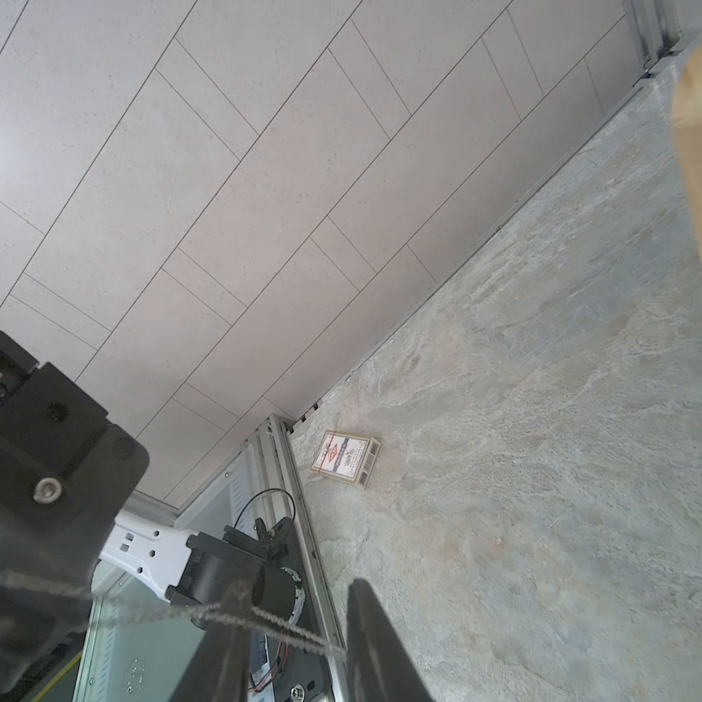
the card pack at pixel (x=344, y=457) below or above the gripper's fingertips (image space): above
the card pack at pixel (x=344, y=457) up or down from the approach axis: down
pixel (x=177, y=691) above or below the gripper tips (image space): below
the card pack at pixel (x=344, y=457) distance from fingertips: 17 in
